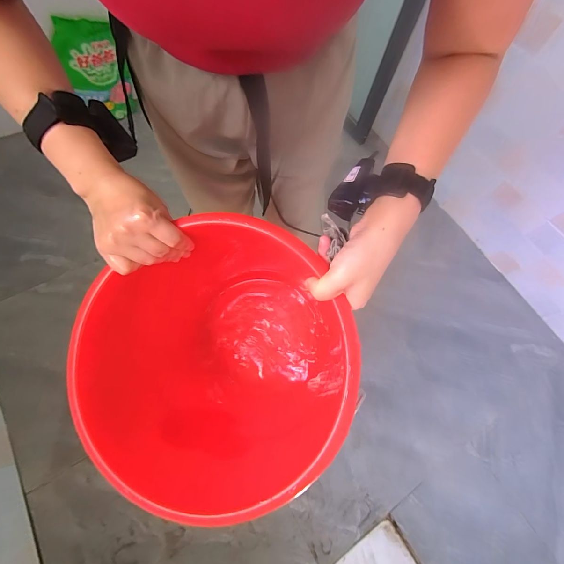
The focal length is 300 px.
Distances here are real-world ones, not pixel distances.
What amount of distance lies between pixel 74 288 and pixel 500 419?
1.507 meters

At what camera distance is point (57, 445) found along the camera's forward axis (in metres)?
0.876

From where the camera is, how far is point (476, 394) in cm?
104.7

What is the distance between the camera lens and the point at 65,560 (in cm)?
79.3

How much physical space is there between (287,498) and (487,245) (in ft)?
3.923

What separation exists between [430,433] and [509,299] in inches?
23.98

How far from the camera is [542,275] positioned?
1058 millimetres

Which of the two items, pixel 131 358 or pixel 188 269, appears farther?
pixel 188 269

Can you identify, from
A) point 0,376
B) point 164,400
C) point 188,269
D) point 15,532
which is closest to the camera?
point 164,400

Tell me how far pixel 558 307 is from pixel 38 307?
69.75 inches

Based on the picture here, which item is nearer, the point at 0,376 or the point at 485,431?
the point at 0,376

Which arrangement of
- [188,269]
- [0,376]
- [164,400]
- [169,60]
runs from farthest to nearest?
[0,376] > [188,269] > [164,400] > [169,60]

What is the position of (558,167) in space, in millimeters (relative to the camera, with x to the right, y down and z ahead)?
(819, -342, 858)

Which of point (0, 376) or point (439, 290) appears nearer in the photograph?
point (0, 376)

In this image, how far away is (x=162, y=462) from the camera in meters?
0.358

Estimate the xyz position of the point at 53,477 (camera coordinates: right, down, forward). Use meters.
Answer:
(-0.621, 0.528, 0.850)

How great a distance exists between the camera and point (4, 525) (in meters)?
0.772

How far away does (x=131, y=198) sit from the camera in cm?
30.1

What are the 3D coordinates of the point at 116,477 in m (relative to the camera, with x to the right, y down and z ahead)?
(-0.167, 0.197, 0.315)

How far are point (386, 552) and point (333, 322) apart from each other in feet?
2.561

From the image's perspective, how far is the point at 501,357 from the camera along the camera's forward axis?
109.6 centimetres

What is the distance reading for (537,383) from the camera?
3.501 ft

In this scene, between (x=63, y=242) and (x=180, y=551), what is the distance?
1.014 meters
